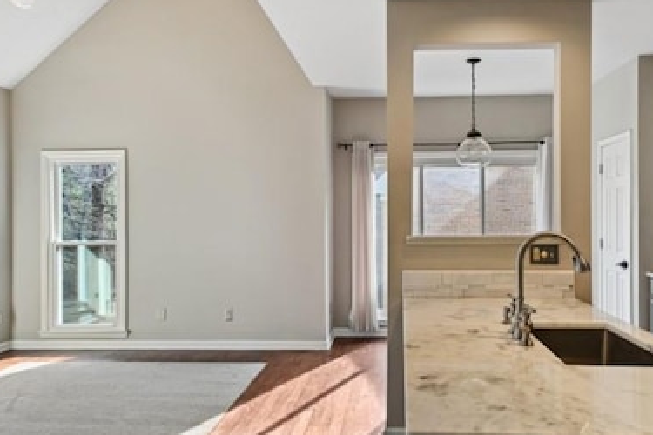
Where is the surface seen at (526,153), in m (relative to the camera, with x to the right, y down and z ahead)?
(2.19, -0.70, 5.61)

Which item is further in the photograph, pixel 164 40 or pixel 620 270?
pixel 164 40

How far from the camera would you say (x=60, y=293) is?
226 inches

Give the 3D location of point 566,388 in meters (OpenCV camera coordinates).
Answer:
(0.57, 0.41, 1.22)

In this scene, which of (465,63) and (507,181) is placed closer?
(465,63)

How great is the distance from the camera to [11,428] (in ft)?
11.6

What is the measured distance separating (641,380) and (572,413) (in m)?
0.35

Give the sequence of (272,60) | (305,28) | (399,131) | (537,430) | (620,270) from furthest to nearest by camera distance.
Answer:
(272,60), (620,270), (305,28), (399,131), (537,430)

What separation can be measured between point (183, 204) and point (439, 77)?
2.84m

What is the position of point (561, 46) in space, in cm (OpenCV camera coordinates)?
(129, -94, 279)

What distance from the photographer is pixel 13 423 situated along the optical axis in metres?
3.62

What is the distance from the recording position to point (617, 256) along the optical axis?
4.50 metres

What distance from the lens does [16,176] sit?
5741 mm

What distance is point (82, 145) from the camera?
565 centimetres

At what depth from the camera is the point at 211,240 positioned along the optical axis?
18.1ft

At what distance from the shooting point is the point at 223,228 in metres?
5.50

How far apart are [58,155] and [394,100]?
13.6 ft

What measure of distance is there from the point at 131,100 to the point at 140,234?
4.47 ft

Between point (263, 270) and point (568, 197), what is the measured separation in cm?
334

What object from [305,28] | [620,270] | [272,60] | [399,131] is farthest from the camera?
[272,60]

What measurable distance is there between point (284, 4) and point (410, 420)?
8.84ft

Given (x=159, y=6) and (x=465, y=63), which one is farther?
(x=159, y=6)

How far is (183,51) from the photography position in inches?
215
